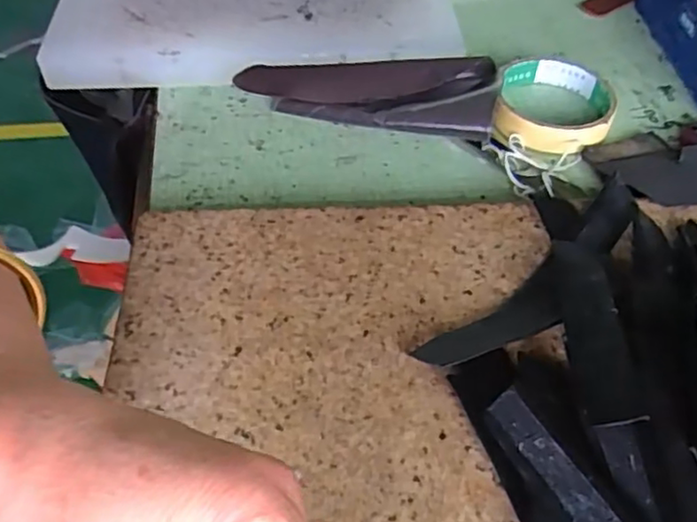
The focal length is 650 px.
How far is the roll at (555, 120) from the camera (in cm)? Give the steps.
Opposite edges: (494, 107), (616, 107)
Physical size ≈ 8.5 cm
Apparent size = 616 - 494 = 122 px
Distance = focal length * physical size / apparent size = 650 * 8.5 / 122 = 45.3 cm
